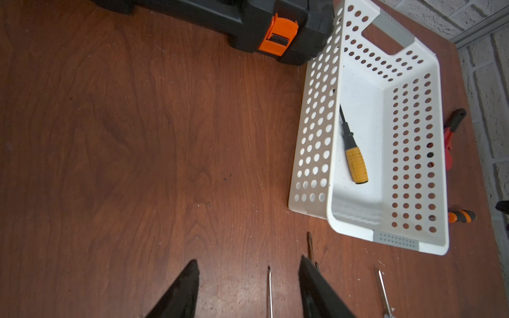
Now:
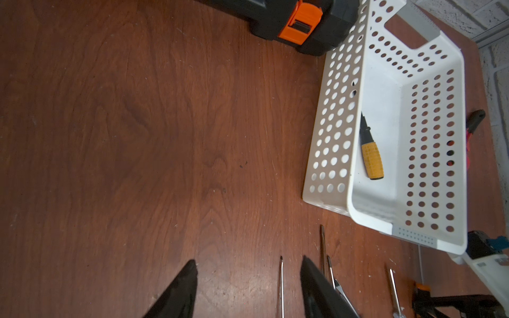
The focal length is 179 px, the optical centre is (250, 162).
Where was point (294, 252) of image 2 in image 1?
[282, 261]
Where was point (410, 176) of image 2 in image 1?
[394, 178]
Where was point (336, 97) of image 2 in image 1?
[316, 106]
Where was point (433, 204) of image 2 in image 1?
[416, 206]
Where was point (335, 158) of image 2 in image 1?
[316, 167]
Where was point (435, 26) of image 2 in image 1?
[409, 33]
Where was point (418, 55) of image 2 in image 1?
[396, 60]
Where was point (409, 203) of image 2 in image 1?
[394, 204]
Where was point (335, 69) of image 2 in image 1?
[315, 79]
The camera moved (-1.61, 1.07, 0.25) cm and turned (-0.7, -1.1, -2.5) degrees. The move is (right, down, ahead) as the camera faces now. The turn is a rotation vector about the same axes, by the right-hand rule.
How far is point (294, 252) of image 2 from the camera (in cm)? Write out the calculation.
Same point in image 1: (282, 261)
Lens distortion: small, but non-square pixels can throw off triangulation
Depth ≈ 23.2 cm
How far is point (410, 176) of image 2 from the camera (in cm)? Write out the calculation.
Same point in image 1: (394, 178)
Lens distortion: small
With the camera's turn undone = (394, 178) rotated by (0.7, 1.1, 2.5) degrees = (399, 182)
Disparity in x = 399 - 410 = -11 px
Pixels from centre = 399 - 250 = 149 px
Depth = (focal length × move right - pixels from centre × move ahead) / disparity = (179 × (-1.61) - 149 × 0.25) / (-11) = (-288.19 - 37.25) / (-11) = -325.44 / (-11) = 29.6 cm
